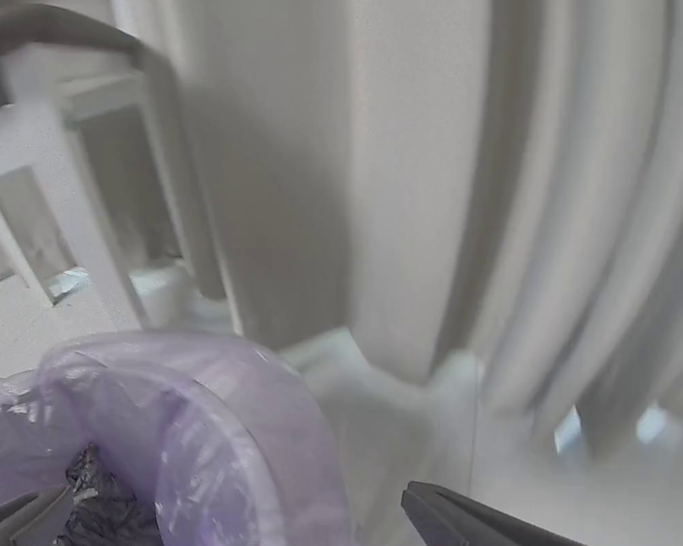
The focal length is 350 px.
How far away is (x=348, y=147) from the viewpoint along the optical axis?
35.6cm

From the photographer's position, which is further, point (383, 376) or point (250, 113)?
point (383, 376)

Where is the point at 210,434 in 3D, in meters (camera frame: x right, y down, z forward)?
(-0.055, 0.071, 0.138)

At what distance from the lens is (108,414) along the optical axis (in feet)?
0.538

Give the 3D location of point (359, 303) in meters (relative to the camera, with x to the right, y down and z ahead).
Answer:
(0.023, 0.037, 0.442)

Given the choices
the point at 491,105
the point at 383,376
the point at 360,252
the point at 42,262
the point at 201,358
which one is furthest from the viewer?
the point at 42,262

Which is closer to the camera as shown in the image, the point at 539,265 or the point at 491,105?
the point at 491,105

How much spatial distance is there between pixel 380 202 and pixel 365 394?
0.794 feet

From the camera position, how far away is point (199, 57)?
0.823ft

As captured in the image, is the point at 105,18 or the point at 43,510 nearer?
the point at 43,510

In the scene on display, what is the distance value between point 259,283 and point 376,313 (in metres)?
0.139

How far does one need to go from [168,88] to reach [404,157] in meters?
0.272

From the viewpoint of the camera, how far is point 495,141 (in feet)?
0.879

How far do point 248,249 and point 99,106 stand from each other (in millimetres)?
350

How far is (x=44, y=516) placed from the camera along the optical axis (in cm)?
5.1

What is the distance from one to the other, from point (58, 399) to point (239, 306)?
253 mm

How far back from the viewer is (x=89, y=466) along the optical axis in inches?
6.58

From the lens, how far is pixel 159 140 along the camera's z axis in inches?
15.74

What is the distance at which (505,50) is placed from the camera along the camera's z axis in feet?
0.747

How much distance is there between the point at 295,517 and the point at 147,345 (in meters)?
0.128

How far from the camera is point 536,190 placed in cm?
32.3

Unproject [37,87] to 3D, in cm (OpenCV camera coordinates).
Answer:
(-16.0, -11.3, 14.0)

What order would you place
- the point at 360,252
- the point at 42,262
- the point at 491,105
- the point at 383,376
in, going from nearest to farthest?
the point at 491,105 → the point at 360,252 → the point at 383,376 → the point at 42,262
